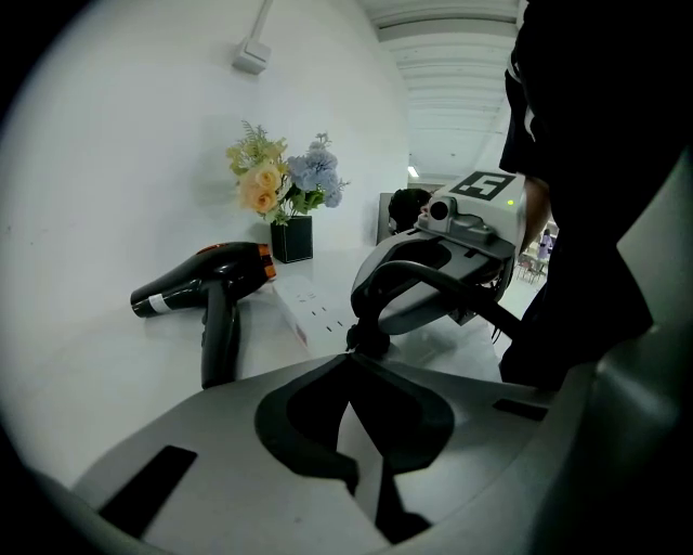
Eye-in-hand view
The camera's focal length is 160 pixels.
Compute the depth of the spot at pixel [273, 286] in camera coordinates. In m, please. No need to be exact. Tell me briefly. -> 0.23 metres from the camera.
At what distance from the camera does the spot at pixel [446, 250] appear in m? No need to be exact. Tell me briefly. -> Approximately 0.13 metres.
how far away is the spot at pixel [428, 164] from the camera in this shot
In m, please. No need to be exact. Tell me briefly. -> 3.57 metres or so.
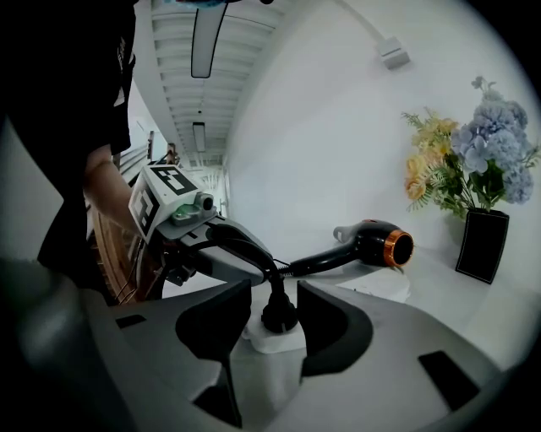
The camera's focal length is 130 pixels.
Compute the depth of the spot at pixel [260, 146] in camera coordinates. In m, please. No need to be exact. Tell me briefly. -> 1.13 metres from the camera.
At what distance from the camera does the spot at pixel [379, 217] appear in m? No need to be exact. Tell me briefly. -> Approximately 0.33 metres.
how far away is the spot at pixel [301, 126] from the camera in this shot
In m, please. No need to be exact. Tell me briefly. -> 0.60 metres or so.
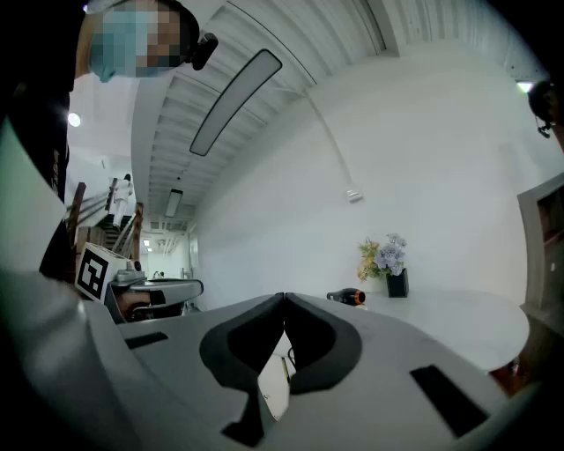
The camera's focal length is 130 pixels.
Compute the depth of the spot at pixel [329, 266] in camera coordinates. In m, please. No need to be exact. Tell me briefly. -> 0.83 metres from the camera.
At what distance from the camera does the spot at pixel [298, 240] appear in m? No need to be exact. Tell me briefly. -> Approximately 1.02 metres.
how far away is the spot at pixel [343, 139] from the camera in this shot
In m, please. No need to be exact. Tell me briefly. -> 0.84 metres or so.
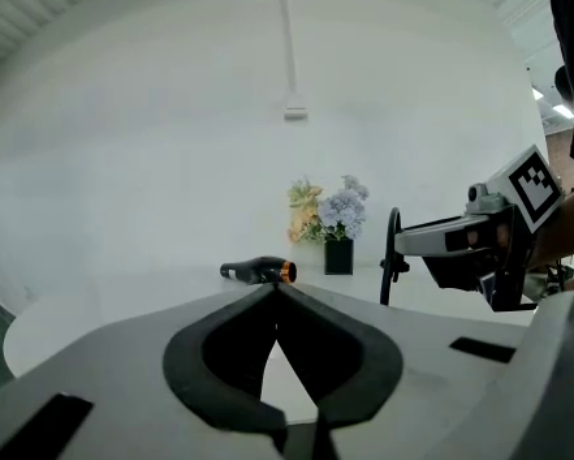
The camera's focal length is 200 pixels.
Compute the depth of the spot at pixel [104, 132] in camera coordinates. In m, please. No need to be exact. Tell me briefly. -> 0.63 metres from the camera.
At what distance from the camera does the spot at pixel [163, 67] appear in m? No need to be exact. Tell me briefly. -> Approximately 0.60 metres.
how far away is the spot at pixel [249, 55] from the camera in this shot
In m, please. No need to be exact. Tell me briefly. -> 0.62 metres or so.
